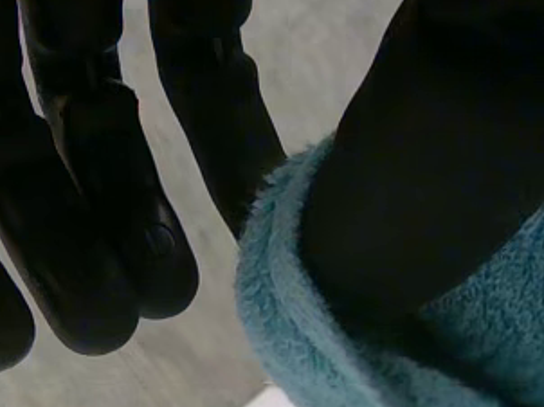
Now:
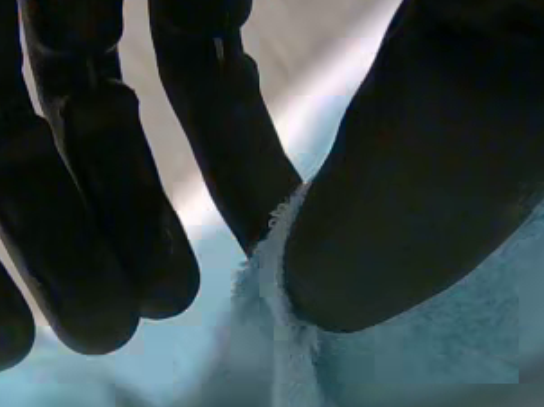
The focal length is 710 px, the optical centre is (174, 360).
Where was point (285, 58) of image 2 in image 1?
out of view
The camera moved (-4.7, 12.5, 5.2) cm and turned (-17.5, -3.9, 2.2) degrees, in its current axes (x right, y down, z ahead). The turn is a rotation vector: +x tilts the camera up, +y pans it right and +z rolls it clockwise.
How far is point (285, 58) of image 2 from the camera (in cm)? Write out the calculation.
Match in image 1: out of view, so can't triangulate
Depth by eye ≈ 68.1 cm
